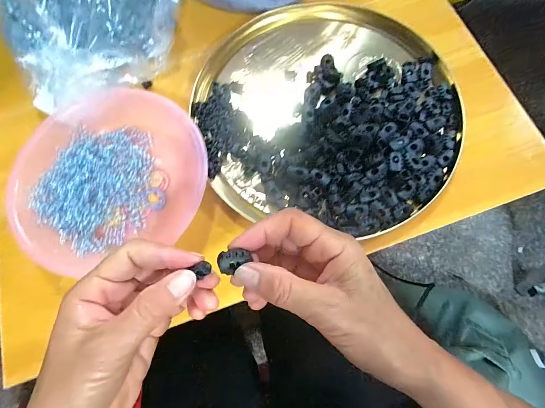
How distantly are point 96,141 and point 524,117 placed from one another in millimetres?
479

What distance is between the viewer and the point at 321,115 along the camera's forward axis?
304 mm

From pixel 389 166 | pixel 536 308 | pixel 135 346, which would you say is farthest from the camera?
pixel 536 308

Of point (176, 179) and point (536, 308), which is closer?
point (176, 179)

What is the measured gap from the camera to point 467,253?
2.408 ft

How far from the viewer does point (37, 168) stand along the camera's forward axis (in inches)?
11.66

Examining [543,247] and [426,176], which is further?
[543,247]

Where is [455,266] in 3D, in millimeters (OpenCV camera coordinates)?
(487, 167, 732)

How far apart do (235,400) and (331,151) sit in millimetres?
347

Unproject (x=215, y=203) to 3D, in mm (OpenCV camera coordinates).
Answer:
(-60, 0, 297)

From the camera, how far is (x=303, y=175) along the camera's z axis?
283mm

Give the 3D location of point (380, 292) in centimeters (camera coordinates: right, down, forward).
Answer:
(6.5, 5.3, 16.6)

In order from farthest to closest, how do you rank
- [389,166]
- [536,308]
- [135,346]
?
1. [536,308]
2. [389,166]
3. [135,346]

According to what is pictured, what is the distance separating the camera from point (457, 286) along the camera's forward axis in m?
0.716

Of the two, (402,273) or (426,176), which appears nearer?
(426,176)

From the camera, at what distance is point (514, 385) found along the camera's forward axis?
454 millimetres

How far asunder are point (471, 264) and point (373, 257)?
9.95 inches

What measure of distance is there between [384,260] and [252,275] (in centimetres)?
67.6

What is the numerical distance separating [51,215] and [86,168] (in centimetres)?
5.6

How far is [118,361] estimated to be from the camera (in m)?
0.153

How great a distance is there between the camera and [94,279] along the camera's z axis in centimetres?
17.1

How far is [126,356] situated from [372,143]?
0.866 feet

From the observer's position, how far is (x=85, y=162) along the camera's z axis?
0.296 meters
